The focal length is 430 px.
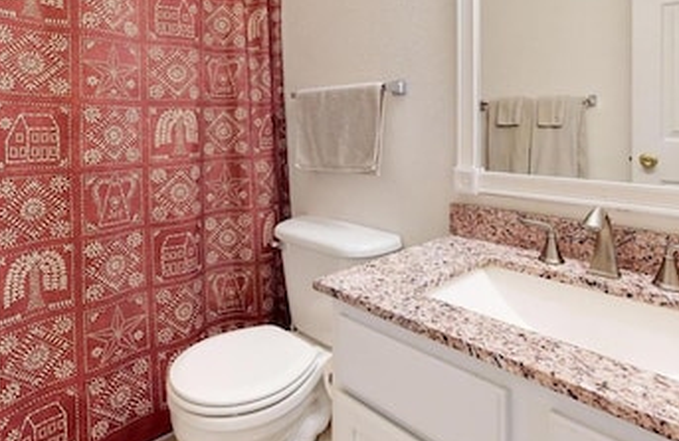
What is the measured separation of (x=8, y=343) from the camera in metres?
1.10

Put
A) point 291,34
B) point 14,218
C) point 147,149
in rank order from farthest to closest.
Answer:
point 291,34 → point 147,149 → point 14,218

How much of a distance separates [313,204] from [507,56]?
0.83 metres

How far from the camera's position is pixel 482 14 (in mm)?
1129

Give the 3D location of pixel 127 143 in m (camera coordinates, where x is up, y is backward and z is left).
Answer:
(0.24, -1.27, 0.65)

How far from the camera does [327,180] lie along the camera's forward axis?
1569mm

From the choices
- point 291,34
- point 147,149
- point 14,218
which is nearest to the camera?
point 14,218

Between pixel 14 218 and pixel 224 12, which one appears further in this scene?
pixel 224 12

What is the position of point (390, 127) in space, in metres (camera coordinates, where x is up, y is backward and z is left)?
(0.30, -1.36, -0.15)

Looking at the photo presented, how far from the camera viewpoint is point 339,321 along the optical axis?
0.88 meters

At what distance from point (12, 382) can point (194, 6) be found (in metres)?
1.23

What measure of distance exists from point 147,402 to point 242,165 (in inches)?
33.0

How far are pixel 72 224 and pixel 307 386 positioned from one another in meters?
0.79

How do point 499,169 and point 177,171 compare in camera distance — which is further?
point 177,171

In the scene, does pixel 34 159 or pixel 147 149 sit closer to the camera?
pixel 34 159

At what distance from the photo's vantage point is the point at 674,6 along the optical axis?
0.88 m

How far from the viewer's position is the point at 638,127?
3.13 ft

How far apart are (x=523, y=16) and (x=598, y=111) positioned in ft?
0.99

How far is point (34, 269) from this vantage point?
3.71ft

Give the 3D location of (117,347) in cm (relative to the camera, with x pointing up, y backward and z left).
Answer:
(-37, -132, 68)

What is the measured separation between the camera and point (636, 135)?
0.96 metres

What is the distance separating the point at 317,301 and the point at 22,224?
860 millimetres

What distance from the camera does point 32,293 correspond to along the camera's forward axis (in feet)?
3.72
